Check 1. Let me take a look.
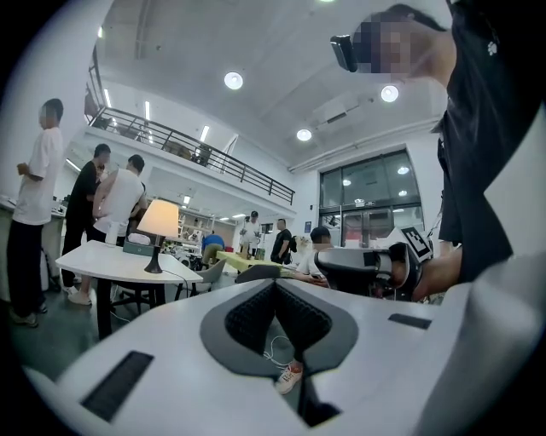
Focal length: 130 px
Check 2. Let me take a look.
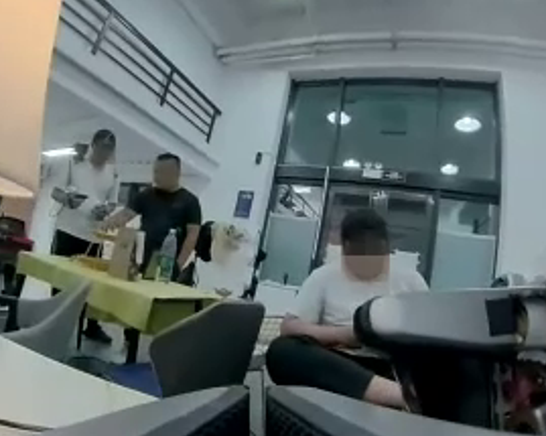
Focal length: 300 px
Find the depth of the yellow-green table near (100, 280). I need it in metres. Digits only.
1.25
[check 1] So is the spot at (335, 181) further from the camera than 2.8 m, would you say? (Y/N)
Y.
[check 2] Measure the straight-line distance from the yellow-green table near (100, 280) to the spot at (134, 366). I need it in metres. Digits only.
0.42
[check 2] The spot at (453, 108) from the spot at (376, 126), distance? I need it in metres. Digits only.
1.27
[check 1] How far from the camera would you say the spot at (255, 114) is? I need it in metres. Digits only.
3.97
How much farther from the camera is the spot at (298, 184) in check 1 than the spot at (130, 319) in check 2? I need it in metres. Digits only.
4.63
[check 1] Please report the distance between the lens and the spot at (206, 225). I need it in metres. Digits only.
3.63
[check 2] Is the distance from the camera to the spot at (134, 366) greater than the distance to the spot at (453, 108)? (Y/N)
N.
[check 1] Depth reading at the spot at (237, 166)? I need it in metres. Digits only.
4.12
